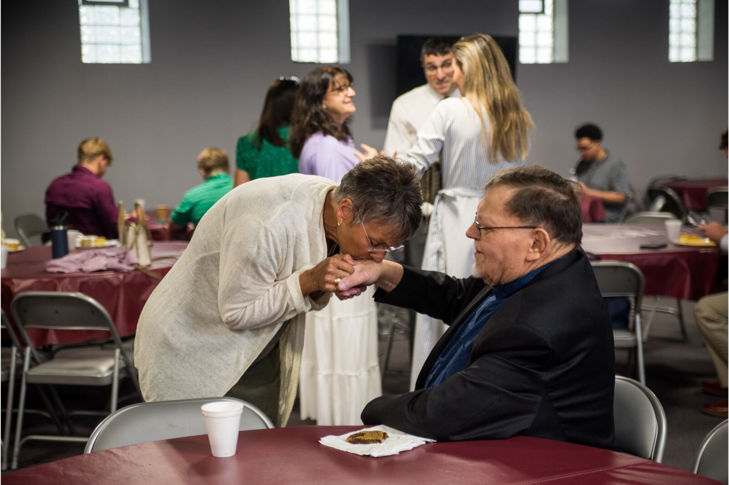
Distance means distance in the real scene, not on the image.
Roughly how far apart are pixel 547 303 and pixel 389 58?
7631 millimetres

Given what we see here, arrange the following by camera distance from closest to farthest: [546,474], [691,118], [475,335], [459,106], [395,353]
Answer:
[546,474] → [475,335] → [459,106] → [395,353] → [691,118]

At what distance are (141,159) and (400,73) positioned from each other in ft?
10.3

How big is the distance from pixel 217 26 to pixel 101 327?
5983 millimetres

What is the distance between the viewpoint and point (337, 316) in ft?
11.1

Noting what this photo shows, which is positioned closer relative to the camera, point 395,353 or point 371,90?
point 395,353

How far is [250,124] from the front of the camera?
8.75 m

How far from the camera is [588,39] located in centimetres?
960

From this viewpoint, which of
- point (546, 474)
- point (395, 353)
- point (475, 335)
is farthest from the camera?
point (395, 353)

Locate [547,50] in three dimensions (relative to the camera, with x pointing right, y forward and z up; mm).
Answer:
(2353, 9617, 2470)

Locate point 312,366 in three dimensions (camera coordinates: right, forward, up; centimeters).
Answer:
(-24, 352, -58)

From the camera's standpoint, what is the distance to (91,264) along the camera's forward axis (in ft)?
11.6

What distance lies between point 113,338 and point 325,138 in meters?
1.27

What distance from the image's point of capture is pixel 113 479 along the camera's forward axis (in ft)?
4.38

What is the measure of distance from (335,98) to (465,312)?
70.0 inches

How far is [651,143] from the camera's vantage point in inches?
394

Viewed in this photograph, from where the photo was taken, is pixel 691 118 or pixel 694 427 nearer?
pixel 694 427

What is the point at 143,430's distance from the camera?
175 cm

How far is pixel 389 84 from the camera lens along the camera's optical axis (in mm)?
8836

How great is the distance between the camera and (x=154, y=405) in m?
1.78

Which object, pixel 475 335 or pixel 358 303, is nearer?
pixel 475 335

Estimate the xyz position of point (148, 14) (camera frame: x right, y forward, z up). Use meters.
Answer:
(-2.38, 8.25, 2.51)

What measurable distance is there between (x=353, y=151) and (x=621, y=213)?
412 cm
